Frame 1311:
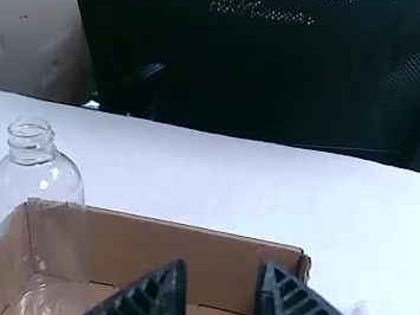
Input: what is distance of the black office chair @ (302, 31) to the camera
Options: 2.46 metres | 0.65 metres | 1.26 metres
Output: 0.65 metres
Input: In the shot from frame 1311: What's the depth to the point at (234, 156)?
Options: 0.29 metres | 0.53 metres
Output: 0.53 metres
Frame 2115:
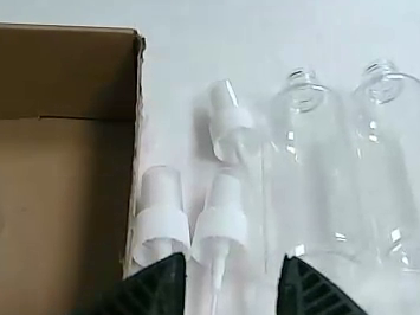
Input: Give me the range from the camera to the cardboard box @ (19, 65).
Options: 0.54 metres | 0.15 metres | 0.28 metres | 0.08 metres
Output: 0.28 metres
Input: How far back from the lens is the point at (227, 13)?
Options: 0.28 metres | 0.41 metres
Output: 0.41 metres
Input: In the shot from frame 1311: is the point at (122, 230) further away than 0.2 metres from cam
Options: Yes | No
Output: Yes
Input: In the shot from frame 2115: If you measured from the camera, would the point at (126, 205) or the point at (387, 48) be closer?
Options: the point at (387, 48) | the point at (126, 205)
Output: the point at (126, 205)
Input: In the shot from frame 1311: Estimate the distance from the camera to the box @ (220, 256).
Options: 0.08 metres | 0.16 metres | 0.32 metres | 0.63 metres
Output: 0.32 metres
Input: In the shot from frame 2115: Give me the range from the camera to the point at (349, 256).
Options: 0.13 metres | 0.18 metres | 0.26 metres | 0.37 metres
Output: 0.26 metres
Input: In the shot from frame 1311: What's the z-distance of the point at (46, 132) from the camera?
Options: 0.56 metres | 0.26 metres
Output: 0.26 metres
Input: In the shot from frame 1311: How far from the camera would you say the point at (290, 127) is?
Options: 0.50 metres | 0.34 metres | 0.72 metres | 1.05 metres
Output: 0.72 metres
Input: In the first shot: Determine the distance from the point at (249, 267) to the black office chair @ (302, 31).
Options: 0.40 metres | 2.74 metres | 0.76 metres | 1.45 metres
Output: 0.40 metres
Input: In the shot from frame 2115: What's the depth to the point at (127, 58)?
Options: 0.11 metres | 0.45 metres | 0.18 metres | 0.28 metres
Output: 0.28 metres
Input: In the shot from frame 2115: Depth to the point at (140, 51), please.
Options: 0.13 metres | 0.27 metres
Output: 0.27 metres
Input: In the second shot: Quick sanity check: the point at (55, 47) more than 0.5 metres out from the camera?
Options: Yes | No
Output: No
